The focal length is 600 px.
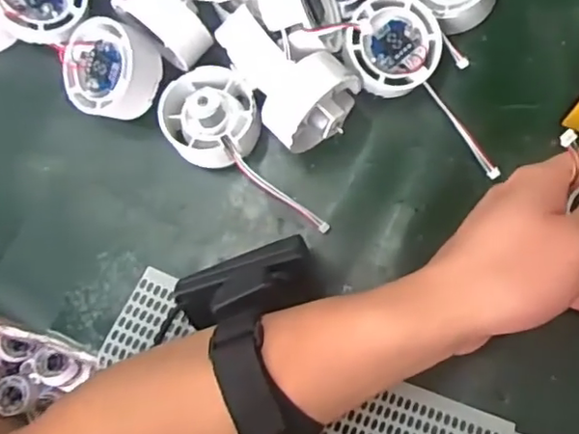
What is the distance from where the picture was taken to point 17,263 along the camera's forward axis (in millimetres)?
404

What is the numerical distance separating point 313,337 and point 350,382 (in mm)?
26

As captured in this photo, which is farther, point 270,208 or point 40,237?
point 40,237

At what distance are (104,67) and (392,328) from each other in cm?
22.7

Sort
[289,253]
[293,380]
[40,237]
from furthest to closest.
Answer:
[40,237], [289,253], [293,380]

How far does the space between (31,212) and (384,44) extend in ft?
0.863

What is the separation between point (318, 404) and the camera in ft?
0.891

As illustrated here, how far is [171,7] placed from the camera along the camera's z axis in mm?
346

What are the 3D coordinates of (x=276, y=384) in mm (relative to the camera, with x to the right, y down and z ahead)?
(-5, 74, 266)

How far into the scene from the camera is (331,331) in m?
0.264

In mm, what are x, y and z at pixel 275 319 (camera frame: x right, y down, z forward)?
(-6, 48, 279)

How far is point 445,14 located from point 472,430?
0.777 feet

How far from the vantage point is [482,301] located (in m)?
0.245

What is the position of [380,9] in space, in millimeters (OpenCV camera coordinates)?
(52, -118, 336)

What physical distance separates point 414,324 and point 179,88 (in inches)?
8.04

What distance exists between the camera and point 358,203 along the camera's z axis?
0.349 m

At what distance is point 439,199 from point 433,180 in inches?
0.45

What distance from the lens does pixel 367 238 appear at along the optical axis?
347 mm

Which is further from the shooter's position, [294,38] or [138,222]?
[138,222]

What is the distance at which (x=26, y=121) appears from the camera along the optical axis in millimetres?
537

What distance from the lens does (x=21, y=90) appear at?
0.527 m

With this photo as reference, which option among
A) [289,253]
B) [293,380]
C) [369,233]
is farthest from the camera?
[369,233]

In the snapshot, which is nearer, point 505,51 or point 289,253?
point 289,253
